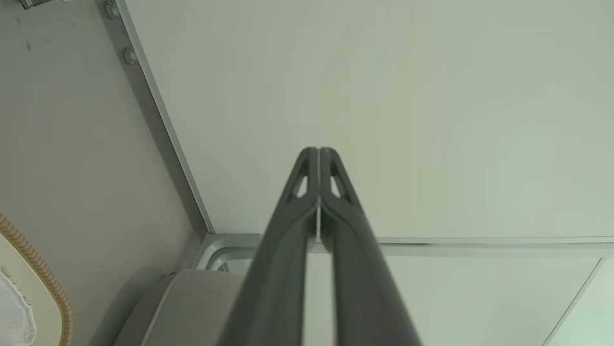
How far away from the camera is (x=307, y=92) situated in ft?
2.099

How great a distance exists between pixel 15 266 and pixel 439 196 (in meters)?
0.779

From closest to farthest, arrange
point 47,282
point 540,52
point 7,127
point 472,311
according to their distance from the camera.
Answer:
1. point 47,282
2. point 7,127
3. point 540,52
4. point 472,311

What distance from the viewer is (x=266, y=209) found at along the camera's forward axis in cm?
86.9

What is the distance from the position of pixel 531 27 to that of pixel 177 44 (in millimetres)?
651

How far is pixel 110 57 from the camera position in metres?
0.631

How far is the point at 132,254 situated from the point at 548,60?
36.45 inches

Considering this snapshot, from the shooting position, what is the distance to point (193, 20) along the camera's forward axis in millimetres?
570

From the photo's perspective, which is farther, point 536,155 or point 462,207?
point 462,207

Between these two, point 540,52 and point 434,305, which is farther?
point 434,305

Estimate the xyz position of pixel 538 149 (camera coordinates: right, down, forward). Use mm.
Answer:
(480, -47, 632)

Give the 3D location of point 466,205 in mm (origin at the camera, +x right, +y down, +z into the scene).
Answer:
(392, 79, 775)

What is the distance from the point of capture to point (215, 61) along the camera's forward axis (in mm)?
617

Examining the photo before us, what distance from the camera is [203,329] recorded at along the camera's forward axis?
2.085 feet

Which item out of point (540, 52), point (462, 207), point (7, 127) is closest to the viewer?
point (7, 127)

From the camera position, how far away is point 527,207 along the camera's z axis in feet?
2.431

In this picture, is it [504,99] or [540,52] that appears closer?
[540,52]

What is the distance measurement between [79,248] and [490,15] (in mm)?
837

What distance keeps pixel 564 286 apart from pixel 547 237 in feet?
0.682

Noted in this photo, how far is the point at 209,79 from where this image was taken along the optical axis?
0.645m

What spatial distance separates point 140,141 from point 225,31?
34.8cm

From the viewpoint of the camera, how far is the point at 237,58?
0.609 metres

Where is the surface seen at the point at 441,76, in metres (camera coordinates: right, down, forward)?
(0.259, -0.185, 0.579)
